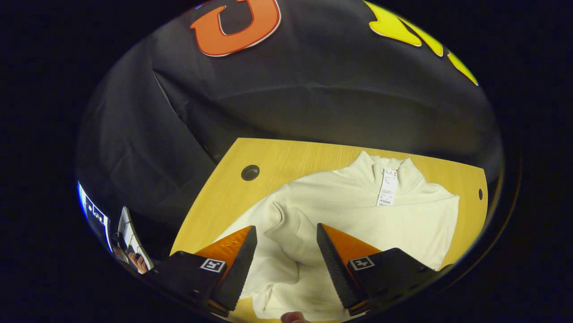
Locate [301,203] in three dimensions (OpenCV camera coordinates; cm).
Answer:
(2.7, 8.9, 28.6)

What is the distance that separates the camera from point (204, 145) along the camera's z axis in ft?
2.09

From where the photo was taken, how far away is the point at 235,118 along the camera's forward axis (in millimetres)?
472

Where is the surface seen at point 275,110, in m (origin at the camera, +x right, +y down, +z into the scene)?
(-0.035, -0.184, 0.392)

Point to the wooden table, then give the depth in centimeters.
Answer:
(286, 157), 41.6 centimeters

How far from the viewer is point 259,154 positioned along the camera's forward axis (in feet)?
1.47

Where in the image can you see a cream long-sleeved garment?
[358,215]

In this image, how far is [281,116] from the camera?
409 millimetres

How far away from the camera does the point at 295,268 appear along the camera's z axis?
0.19 metres

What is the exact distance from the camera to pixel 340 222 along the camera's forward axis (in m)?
0.24

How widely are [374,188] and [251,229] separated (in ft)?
0.92

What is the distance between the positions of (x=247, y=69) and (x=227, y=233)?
0.46 m

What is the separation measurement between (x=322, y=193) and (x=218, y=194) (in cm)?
27.9

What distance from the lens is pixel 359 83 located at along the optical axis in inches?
9.60

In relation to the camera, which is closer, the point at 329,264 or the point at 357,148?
the point at 329,264

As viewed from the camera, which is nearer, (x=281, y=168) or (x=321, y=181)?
(x=321, y=181)

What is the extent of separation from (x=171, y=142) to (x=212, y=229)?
504mm

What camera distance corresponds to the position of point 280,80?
0.989ft

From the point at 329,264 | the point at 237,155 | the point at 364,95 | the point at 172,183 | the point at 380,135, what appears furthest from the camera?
the point at 172,183
